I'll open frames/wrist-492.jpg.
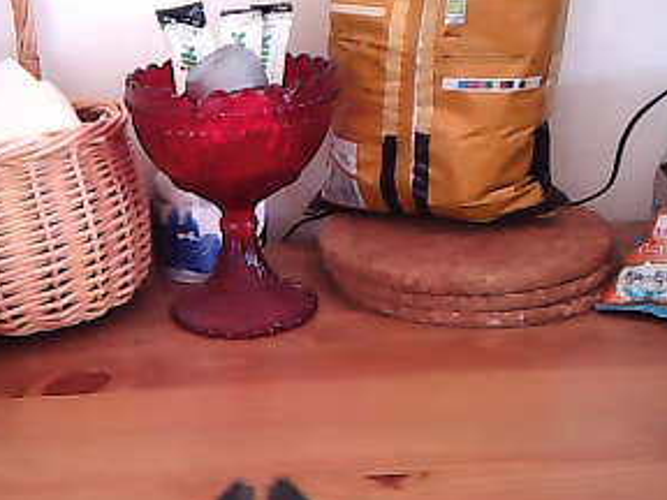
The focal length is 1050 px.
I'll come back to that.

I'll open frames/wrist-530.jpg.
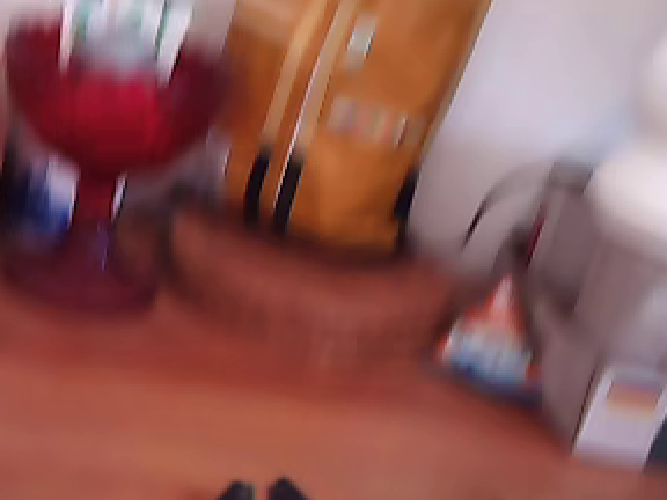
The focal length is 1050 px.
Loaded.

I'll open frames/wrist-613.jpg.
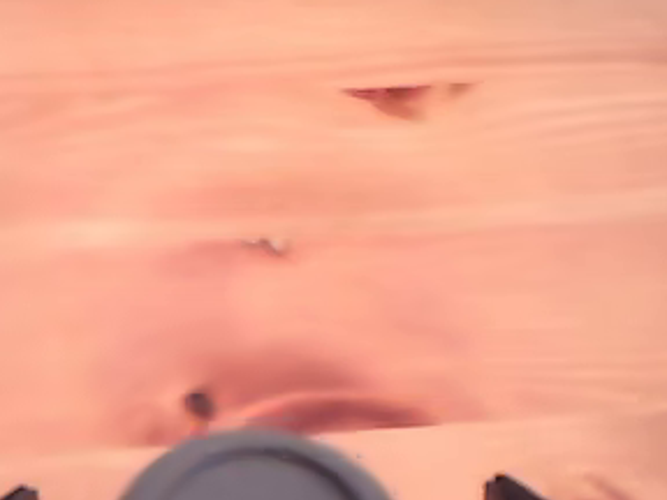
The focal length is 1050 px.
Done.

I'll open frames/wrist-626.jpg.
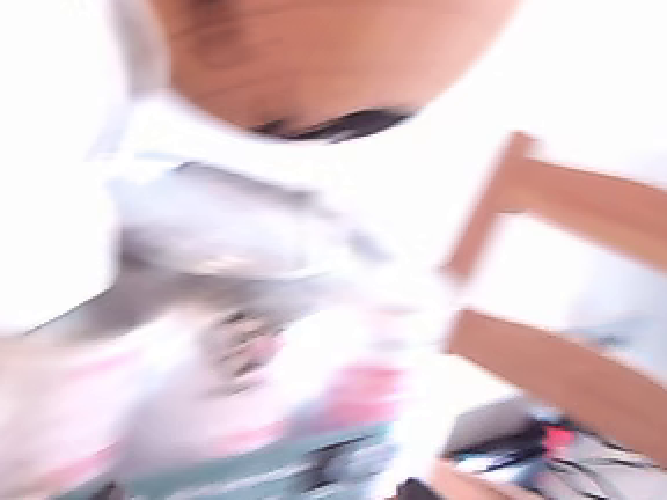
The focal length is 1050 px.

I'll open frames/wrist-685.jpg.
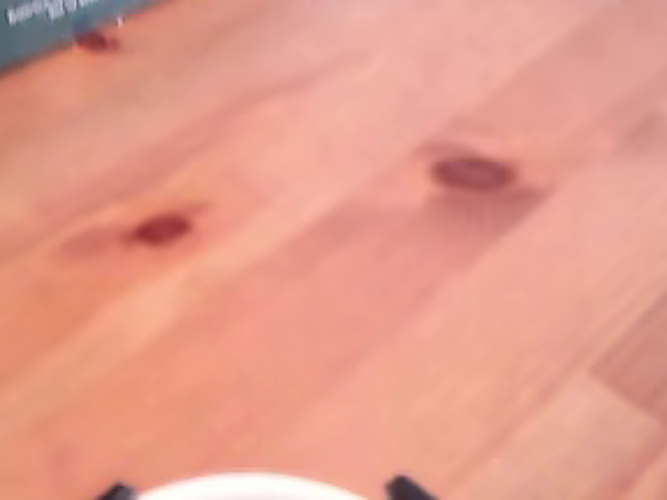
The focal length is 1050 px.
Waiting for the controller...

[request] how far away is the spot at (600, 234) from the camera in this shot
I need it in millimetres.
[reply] 353 mm.
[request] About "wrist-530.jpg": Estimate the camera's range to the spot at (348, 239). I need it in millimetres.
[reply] 655 mm.
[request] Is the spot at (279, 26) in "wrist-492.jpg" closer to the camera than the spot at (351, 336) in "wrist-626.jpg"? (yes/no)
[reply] No.
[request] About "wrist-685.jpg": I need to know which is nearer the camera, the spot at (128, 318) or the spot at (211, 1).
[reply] The spot at (128, 318).
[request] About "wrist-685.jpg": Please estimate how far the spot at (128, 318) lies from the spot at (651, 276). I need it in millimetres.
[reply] 165 mm.
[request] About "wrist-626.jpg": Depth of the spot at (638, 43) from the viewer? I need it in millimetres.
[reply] 827 mm.
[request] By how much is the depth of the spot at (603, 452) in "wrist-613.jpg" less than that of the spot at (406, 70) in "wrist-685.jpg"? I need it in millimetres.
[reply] 223 mm.
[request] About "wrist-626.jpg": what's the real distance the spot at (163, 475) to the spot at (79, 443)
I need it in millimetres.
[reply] 54 mm.
